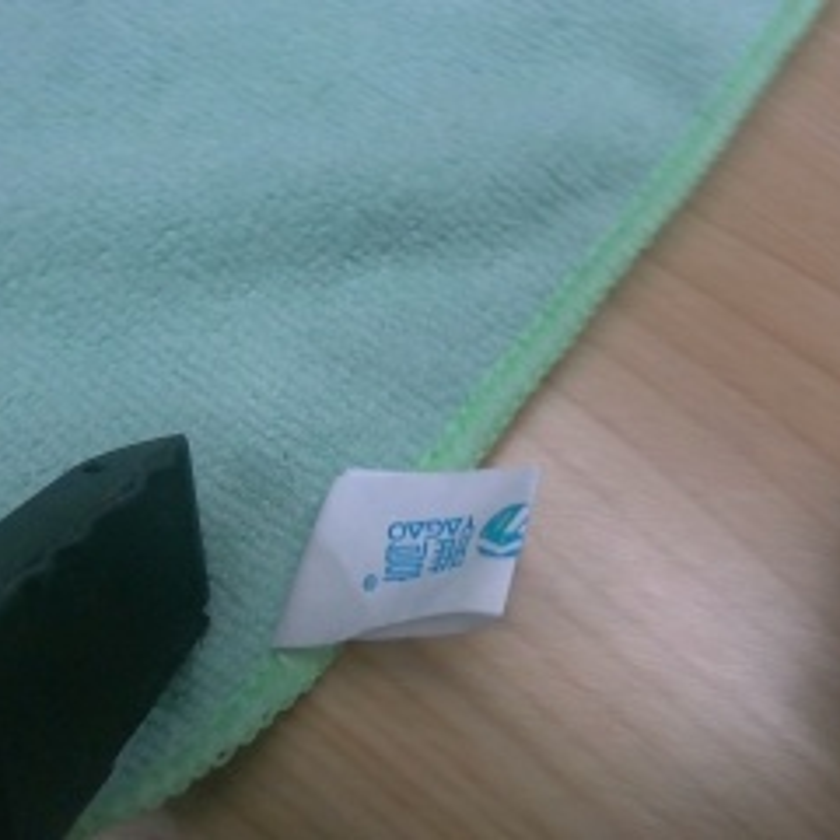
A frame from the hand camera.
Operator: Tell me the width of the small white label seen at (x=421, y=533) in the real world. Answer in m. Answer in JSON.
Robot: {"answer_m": 0.027}
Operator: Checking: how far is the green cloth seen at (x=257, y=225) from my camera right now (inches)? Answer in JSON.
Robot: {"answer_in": 4.6}
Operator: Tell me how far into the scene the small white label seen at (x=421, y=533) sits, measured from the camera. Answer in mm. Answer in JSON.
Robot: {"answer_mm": 98}
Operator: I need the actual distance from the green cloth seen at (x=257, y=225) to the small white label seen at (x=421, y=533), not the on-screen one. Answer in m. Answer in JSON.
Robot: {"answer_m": 0.055}
